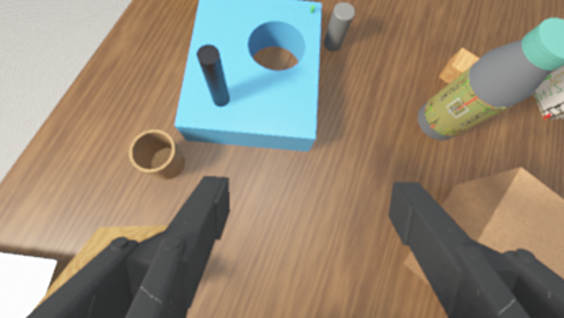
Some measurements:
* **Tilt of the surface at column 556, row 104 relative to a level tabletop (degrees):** 90°
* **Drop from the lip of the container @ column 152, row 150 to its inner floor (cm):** 4 centimeters
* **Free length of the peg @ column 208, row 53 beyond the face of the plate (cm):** 7 centimeters
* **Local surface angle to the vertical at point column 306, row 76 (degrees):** 90°
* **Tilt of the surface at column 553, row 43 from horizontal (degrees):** 1°
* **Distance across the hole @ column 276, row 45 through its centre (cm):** 5 centimeters
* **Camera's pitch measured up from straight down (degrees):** 14°
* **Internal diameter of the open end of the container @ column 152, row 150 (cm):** 3 centimeters
